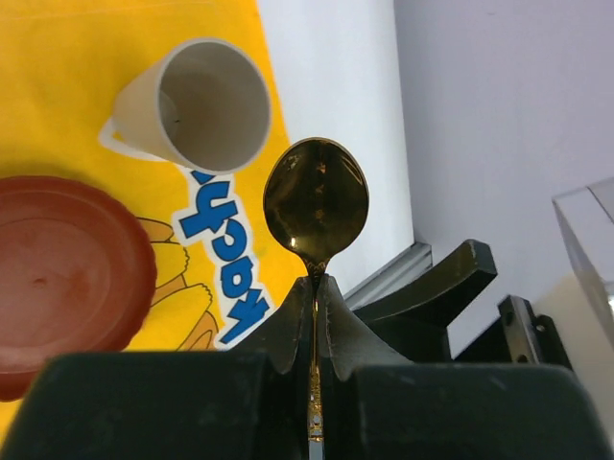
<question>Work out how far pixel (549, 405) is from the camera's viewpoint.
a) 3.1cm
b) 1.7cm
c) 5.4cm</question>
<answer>a</answer>
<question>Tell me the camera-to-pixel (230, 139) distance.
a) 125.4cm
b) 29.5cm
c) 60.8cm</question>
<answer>b</answer>
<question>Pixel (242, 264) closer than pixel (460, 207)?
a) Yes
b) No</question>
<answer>a</answer>
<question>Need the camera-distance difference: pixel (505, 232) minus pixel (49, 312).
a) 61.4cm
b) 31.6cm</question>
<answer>b</answer>
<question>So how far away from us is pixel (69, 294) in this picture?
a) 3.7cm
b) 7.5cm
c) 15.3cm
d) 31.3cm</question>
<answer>d</answer>
